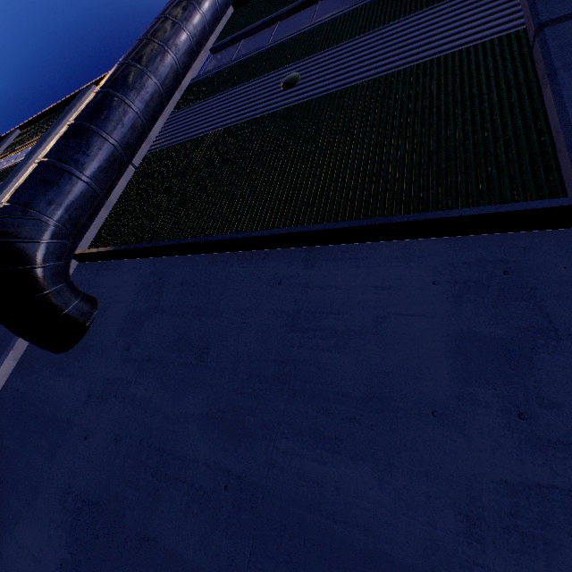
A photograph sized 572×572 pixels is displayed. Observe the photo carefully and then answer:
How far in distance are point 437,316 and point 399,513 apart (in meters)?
1.38

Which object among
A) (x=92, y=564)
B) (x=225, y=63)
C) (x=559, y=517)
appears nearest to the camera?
(x=559, y=517)

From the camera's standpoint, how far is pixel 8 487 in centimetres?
341

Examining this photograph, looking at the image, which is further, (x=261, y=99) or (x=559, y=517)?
(x=261, y=99)

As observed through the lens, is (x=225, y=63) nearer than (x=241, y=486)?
No

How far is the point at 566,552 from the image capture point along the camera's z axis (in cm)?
148

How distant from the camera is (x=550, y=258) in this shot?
2.15 metres

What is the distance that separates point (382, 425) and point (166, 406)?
2166 millimetres

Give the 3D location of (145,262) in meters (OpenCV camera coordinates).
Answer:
(-2.21, -0.37, 4.50)

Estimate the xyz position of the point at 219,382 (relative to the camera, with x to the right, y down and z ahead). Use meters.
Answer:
(-0.67, 0.96, 2.87)

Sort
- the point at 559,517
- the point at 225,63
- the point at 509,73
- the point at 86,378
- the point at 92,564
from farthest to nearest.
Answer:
the point at 225,63
the point at 86,378
the point at 509,73
the point at 92,564
the point at 559,517

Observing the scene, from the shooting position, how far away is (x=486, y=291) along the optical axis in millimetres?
2229

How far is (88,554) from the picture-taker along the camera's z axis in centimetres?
258

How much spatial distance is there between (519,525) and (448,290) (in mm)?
1506

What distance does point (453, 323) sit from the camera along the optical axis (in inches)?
87.4

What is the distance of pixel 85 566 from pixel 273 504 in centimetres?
193

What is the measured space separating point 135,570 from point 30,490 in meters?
1.88

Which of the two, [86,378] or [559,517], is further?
[86,378]

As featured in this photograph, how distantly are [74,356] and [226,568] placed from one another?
11.3 ft

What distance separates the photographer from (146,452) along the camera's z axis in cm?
283

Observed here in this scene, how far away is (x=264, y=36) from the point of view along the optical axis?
753 cm

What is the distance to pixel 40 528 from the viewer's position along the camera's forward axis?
2.93 meters

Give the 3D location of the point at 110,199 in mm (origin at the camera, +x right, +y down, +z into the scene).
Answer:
(-3692, -1813, 6012)
